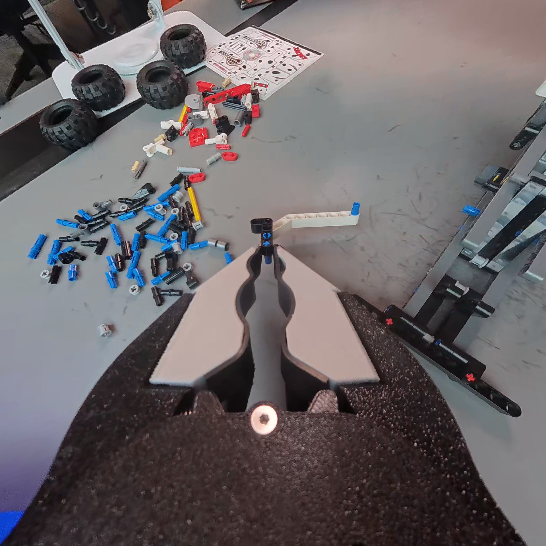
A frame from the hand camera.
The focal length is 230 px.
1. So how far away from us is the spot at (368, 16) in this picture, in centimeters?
About 30.5 centimeters.
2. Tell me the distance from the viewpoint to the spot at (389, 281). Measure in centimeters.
About 16.8 centimeters.
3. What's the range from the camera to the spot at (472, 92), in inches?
About 9.1 inches.
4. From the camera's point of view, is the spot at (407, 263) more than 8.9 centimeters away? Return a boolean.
True
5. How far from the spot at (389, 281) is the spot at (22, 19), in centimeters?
About 242.8 centimeters.
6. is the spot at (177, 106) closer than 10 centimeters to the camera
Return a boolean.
False
